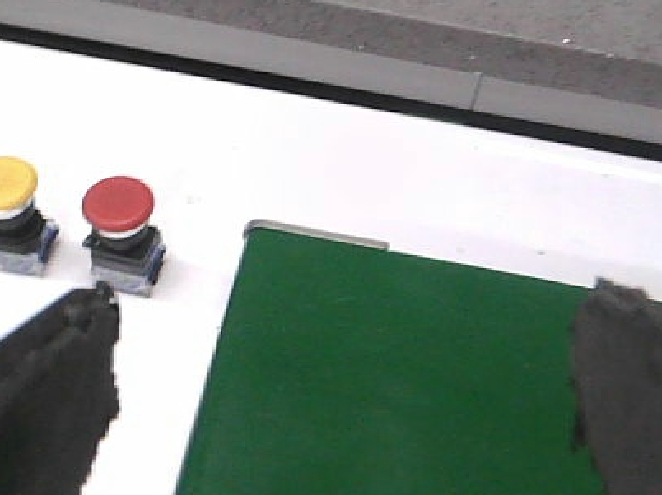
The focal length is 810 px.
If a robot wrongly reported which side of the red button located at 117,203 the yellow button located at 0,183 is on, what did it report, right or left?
right
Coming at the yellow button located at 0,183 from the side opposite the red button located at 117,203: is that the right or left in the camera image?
left
